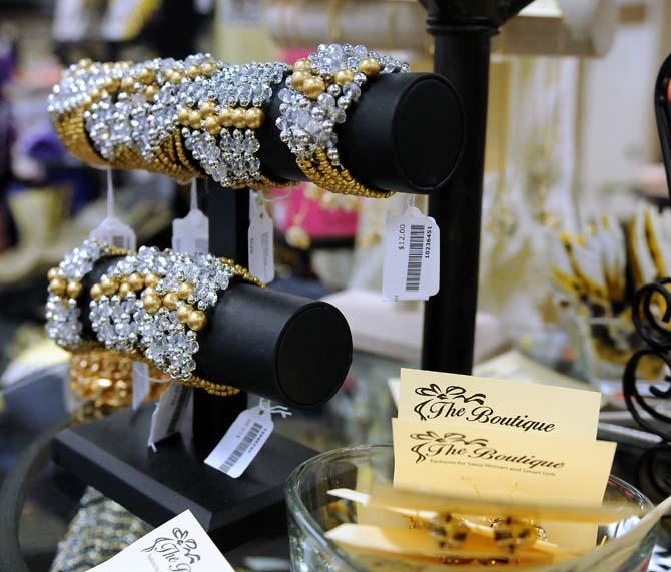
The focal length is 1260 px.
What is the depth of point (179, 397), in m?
0.648
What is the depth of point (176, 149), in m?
0.603
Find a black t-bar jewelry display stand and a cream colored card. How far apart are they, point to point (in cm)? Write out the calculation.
Black t-bar jewelry display stand: pixel (266, 331), depth ~ 54.1 cm
Cream colored card: pixel (500, 463), depth ~ 51.9 cm
Gap in the image plane ~ 11.2 cm
Depth gap = 54.1 - 51.9 = 2.2 cm
Total distance = sqrt(gap in the image plane**2 + depth gap**2) = sqrt(11.2**2 + 2.2**2) = 11.4 cm
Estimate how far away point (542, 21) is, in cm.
76.8
